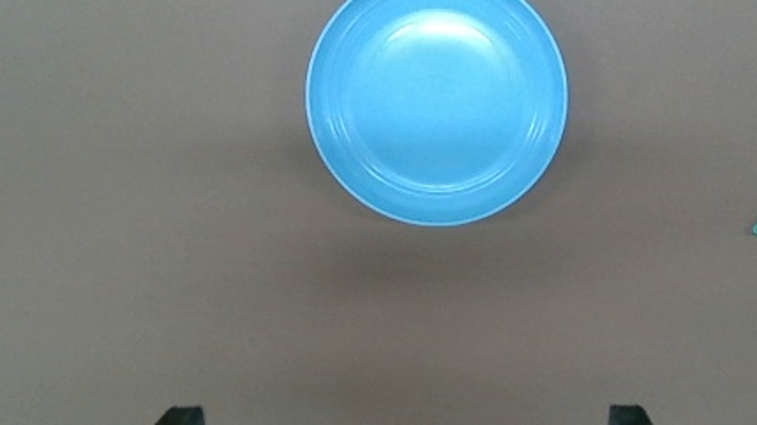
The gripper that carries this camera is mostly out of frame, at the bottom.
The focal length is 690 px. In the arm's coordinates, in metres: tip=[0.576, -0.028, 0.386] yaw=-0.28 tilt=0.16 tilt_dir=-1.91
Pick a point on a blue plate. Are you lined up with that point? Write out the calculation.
Blue plate: pixel (436, 85)
Spot straight below the gripper: (443, 122)
Gap right in the picture ≈ -0.004 m
Gap up in the picture ≈ 0.030 m
Picture right, in the arm's axes = (cos(yaw), sin(yaw)) = (cos(-0.28), sin(-0.28)) = (0.961, -0.276)
Picture up, in the arm's axes = (-sin(yaw), cos(yaw)) = (0.276, 0.961)
Move = gap right × picture right + gap up × picture up = -0.004 × (0.961, -0.276) + 0.030 × (0.276, 0.961) = (0.004, 0.030) m
Goal = tip + move = (0.576, -0.028) + (0.004, 0.030) = (0.580, 0.002) m
Distance to move = √(0.004² + 0.030²) = 0.030 m
Lined up (within 0.02 m)? 0.030 ≥ 0.02, so no
